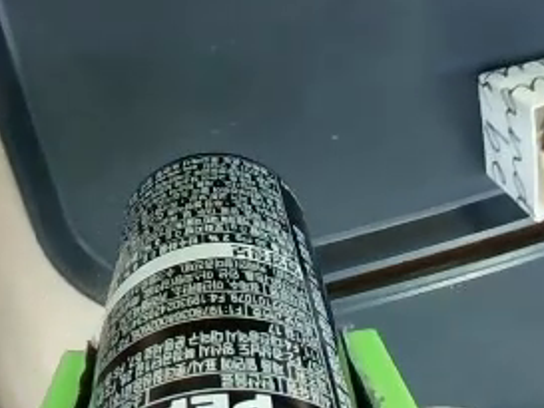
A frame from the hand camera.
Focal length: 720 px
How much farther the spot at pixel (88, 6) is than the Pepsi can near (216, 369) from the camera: seventeen centimetres.
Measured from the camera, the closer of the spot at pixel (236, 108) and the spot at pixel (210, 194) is the spot at pixel (210, 194).
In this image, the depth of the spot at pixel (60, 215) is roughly thirty-two centimetres.
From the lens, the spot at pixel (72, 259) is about thirty-two centimetres away.
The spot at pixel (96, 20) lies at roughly twenty-eight centimetres from the camera.
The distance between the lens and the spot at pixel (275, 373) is eleven centimetres.
